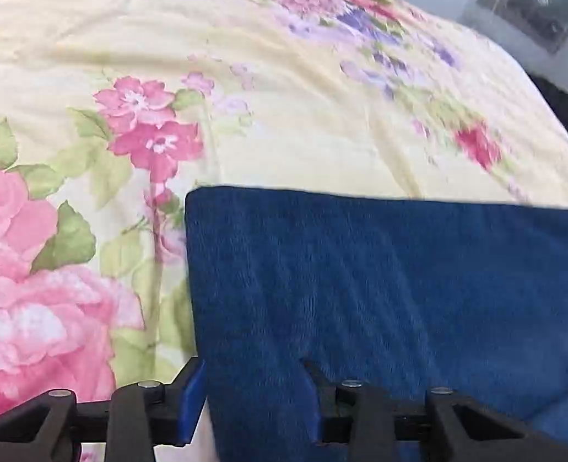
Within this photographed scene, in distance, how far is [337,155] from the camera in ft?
1.19

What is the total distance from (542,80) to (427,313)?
8.163 feet

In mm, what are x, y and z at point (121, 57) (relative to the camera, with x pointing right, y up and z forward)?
(-148, 167, 342)

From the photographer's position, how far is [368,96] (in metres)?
0.43

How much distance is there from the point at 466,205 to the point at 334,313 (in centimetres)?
20.3

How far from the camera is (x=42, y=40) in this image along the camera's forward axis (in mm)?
319

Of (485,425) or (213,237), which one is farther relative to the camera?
(213,237)

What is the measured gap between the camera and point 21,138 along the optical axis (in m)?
0.25

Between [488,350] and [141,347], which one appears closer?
[141,347]

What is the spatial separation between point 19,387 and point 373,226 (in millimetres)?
253

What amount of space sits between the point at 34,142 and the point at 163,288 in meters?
0.15

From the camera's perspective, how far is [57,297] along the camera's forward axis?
19.6 cm

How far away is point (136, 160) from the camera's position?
0.27 m

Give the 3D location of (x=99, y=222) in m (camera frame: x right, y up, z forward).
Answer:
(-0.112, 0.007, 0.235)

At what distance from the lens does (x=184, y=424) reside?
0.305 feet

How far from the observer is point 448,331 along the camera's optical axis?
0.27 metres

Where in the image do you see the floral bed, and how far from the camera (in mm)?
(41, 83), 290 mm
